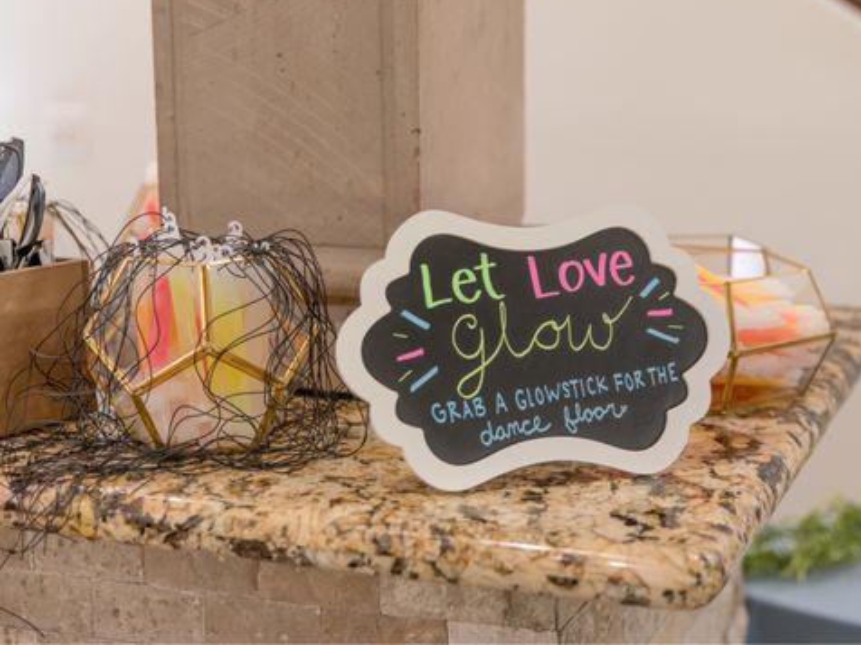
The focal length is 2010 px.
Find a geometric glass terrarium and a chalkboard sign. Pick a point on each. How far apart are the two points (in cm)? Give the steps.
Geometric glass terrarium: at (194, 351), depth ≈ 148.7 cm
Chalkboard sign: at (532, 344), depth ≈ 147.9 cm
Offset across the image ≈ 25.0 cm
Depth offset = 148.7 - 147.9 = 0.8 cm
Straight-line distance = √(offset across the image² + depth offset²) = √(25.0² + 0.8²) = 25.0 cm
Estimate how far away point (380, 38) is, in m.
1.67
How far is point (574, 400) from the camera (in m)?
1.48
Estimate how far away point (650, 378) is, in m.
1.50
